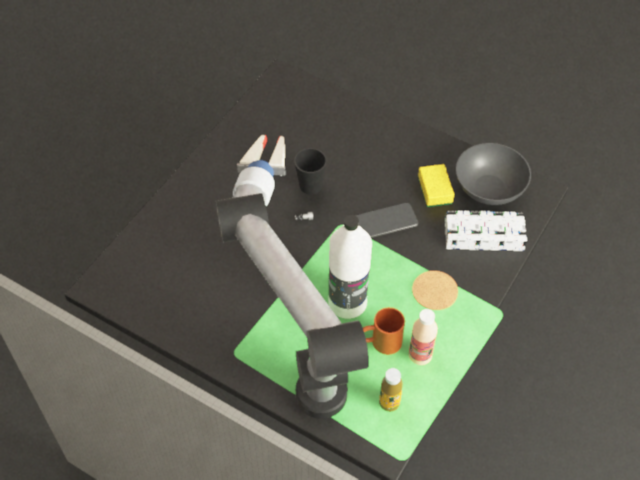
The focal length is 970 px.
At what distance from the camera does the bottle at 423,338 appear?
204 centimetres
depth of the spot at 356,307
217 centimetres
From the camera's point of view, is the spot at 314,234 or the spot at 167,442 farther away?
the spot at 314,234
What is the true 3D distance from the phone at 388,220 to the bottle at 423,338?
40 centimetres
Of the spot at 302,302 and the spot at 474,235, which is a longer way from the camera?
the spot at 474,235
What distance is there between the spot at 515,244 and the coaster at 435,290?
23 centimetres
